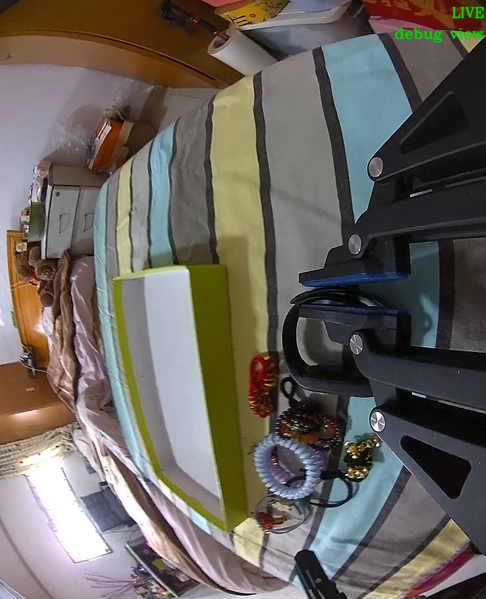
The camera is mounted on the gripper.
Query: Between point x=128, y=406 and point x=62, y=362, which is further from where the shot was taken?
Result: point x=62, y=362
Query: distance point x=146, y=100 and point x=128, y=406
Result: about 1.611 m
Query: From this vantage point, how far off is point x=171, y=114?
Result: about 1.051 m
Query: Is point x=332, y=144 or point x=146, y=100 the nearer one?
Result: point x=332, y=144
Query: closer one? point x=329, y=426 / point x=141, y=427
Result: point x=329, y=426
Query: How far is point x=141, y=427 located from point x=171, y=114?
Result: about 1.440 m
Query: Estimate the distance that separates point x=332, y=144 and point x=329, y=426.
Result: about 0.161 m
